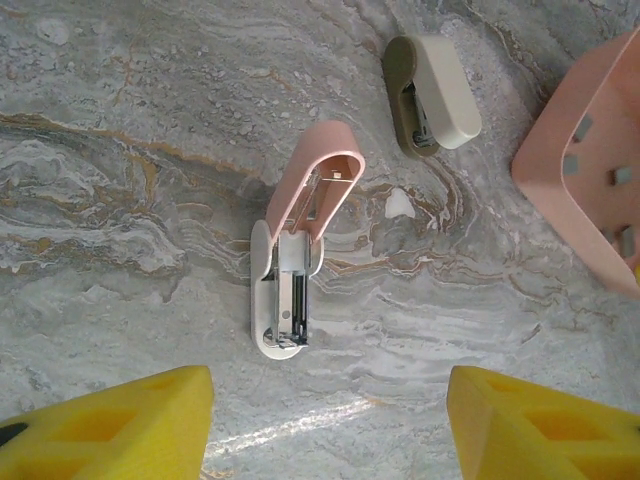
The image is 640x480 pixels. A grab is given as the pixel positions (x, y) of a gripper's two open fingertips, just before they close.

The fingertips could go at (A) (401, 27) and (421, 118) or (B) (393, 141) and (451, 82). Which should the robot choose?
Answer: B

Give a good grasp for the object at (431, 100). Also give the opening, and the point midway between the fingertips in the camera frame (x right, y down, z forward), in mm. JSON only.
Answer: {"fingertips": [[402, 24], [441, 167]], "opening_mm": 82, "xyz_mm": [56, -82, 223]}

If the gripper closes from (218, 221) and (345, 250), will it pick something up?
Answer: No

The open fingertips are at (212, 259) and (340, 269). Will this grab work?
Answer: Yes

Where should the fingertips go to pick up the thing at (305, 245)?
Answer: [[236, 256], [339, 255]]

